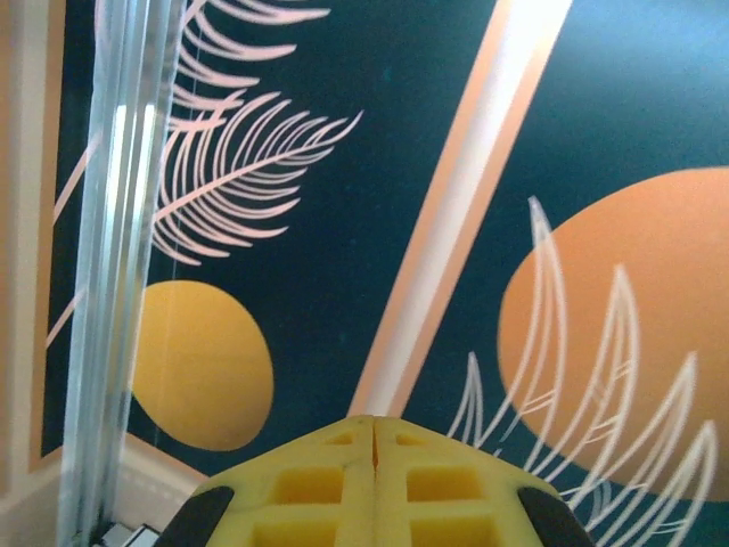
> Which of pixel (474, 392) and pixel (196, 380) is at the front, depth-wise? Answer in JSON.
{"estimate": "pixel (474, 392)"}
> What's the distance from my viewpoint to pixel (272, 260) in m? Answer in JSON.
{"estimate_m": 0.366}
> How far away from the viewer does pixel (207, 410) sit in m? Answer in JSON.
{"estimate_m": 0.432}
> How far does pixel (647, 218) sit from pixel (723, 389) in m? Answer in JSON.
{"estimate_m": 0.123}
> what depth is pixel (647, 218) at
I need it in m. Answer in JSON.
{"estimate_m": 0.276}
> Tell me the distance from the viewpoint to pixel (723, 389). I need it in m. Answer in JSON.
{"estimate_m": 0.287}
